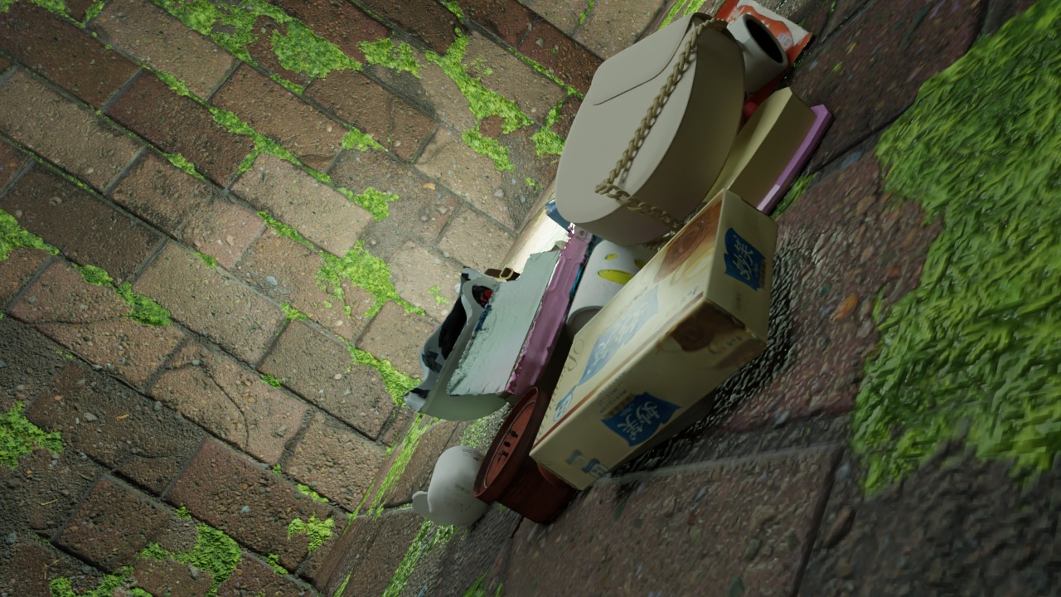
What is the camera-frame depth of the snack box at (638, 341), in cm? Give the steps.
Edge pixels: (538, 463), (777, 223)
Actual size across the view ≈ 25.6 cm
Size in pixels = √((777 - 538)² + (463 - 223)²) = 339 px
Focal length ≈ 760 px
Depth = focal length × actual size / size in pixels = 760 × 25.6 / 339 = 57.4 cm
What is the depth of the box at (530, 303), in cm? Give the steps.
Edge pixels: (574, 229), (497, 396)
Actual size across the view ≈ 20.4 cm
Size in pixels = √((574 - 497)² + (396 - 229)²) = 184 px
Depth = focal length × actual size / size in pixels = 760 × 20.4 / 184 = 84.3 cm
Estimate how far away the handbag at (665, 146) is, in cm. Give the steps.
Edge pixels: (706, 14), (605, 239)
Actual size across the view ≈ 23.9 cm
Size in pixels = √((706 - 605)² + (239 - 14)²) = 247 px
Depth = focal length × actual size / size in pixels = 760 × 23.9 / 247 = 73.5 cm
